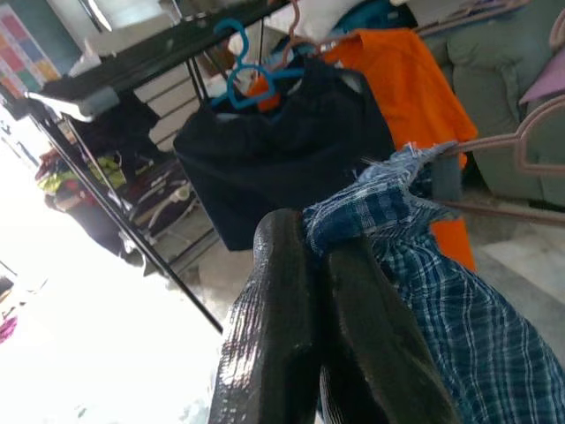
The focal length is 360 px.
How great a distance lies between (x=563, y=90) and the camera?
783 millimetres

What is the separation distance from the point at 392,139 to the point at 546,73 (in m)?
0.506

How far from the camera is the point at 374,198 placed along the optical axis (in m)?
0.076

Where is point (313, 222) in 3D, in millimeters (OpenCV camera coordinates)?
(6, 2, 77)

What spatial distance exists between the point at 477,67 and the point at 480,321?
3.269 feet

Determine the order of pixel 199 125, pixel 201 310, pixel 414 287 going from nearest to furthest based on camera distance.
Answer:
1. pixel 414 287
2. pixel 199 125
3. pixel 201 310

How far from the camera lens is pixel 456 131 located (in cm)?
71.1

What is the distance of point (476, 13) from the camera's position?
90.1cm

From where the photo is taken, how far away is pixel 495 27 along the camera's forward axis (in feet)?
2.859

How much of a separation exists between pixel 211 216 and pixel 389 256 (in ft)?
2.245

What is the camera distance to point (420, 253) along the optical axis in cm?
11.9

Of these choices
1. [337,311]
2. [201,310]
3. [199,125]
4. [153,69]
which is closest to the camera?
[337,311]

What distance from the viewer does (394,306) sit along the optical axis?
6.3cm

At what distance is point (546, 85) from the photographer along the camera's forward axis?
0.812 m

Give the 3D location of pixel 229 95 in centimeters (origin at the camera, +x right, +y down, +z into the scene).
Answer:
(-9.7, -20.2, 62.2)

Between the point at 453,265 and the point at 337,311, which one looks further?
the point at 453,265

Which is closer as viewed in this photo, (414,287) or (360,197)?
(360,197)

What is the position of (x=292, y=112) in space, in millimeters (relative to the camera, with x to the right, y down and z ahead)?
(13, -166, 599)

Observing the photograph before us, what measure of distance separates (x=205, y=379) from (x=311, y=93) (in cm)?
95.4

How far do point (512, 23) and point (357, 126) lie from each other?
0.591 metres

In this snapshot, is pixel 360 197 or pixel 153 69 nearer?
pixel 360 197

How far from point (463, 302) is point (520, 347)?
3.5 centimetres

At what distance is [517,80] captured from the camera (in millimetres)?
873
